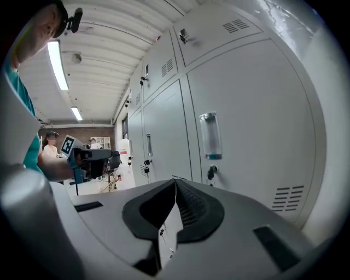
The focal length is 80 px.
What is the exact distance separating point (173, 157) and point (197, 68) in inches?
11.24

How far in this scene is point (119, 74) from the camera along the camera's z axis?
57.39 inches

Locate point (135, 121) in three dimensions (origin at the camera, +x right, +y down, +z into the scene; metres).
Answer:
(-0.273, -0.120, 0.512)

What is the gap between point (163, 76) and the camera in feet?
0.978

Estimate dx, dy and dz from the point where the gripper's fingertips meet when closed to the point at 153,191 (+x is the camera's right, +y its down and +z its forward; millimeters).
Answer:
(-17, 1, -31)

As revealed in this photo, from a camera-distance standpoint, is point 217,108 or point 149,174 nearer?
point 217,108

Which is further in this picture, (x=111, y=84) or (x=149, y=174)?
(x=111, y=84)

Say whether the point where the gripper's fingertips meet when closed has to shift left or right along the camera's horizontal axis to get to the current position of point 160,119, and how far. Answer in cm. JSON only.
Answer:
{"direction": "left", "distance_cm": 5.7}

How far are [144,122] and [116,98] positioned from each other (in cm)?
308.5

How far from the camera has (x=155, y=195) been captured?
0.071 m

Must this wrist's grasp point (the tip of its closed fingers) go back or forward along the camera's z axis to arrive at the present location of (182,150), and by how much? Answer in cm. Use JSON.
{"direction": "forward", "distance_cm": 13.8}

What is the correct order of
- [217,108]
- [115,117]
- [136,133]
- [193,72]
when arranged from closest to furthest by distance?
[217,108], [193,72], [136,133], [115,117]

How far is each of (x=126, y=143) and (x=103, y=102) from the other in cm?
242.1

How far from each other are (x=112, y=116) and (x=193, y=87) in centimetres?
512.0

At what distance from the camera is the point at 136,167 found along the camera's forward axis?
0.540m

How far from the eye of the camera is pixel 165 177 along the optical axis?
1.022 feet

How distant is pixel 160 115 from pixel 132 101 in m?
0.430

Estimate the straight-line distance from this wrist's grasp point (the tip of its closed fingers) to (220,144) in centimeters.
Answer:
12.9

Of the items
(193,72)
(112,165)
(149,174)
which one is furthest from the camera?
(112,165)

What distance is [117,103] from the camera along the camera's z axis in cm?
271.0

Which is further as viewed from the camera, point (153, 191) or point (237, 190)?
point (237, 190)

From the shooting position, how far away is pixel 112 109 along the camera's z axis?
3045mm

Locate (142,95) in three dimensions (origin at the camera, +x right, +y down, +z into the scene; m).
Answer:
(-0.199, -0.257, 0.434)

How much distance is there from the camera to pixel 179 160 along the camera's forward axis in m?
0.256

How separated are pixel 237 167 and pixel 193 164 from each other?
112mm

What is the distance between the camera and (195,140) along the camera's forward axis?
215 millimetres

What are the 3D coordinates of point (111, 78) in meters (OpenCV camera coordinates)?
(-1.651, -1.557, 1.483)
